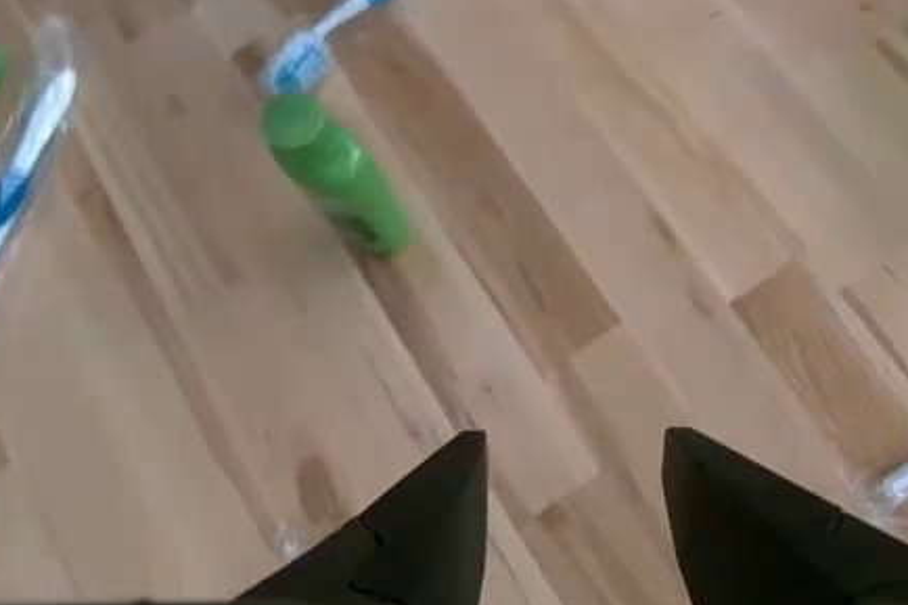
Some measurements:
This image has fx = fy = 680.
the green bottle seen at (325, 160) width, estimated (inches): 1.0
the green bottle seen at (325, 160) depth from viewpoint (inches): 9.3
